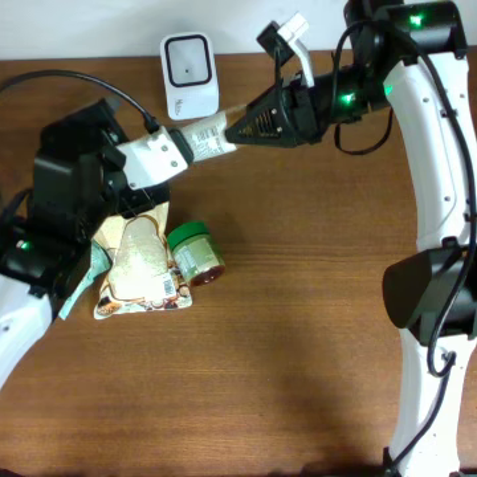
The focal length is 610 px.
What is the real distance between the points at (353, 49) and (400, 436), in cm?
43.6
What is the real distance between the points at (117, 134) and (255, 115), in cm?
15.9
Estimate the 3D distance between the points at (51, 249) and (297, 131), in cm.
30.7
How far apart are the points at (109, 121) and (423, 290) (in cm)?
34.9
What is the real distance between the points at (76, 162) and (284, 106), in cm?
25.8
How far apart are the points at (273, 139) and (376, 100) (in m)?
0.117
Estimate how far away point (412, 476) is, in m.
0.661
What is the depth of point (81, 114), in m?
0.648
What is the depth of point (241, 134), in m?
0.698
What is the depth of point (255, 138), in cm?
69.5
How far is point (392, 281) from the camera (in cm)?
59.7
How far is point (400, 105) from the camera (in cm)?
57.3
